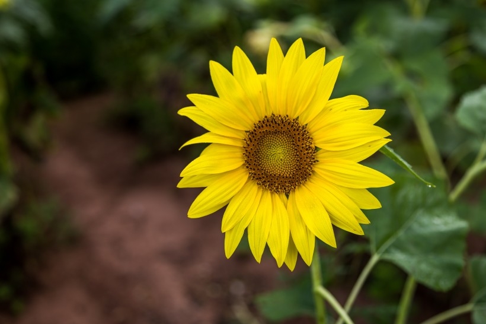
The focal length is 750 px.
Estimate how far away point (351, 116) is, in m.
0.447
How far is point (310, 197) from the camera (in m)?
0.465
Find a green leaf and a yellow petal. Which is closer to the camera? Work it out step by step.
Green leaf: at (418, 233), depth ~ 57.0 cm
Yellow petal: at (351, 174), depth ~ 45.2 cm
Compare the depths: 45.2 < 57.0
Answer: yellow petal
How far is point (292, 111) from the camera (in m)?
0.468
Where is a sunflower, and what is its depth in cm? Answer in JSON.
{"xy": [284, 154], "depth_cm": 48.9}
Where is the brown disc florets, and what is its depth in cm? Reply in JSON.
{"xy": [279, 153], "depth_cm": 49.3}
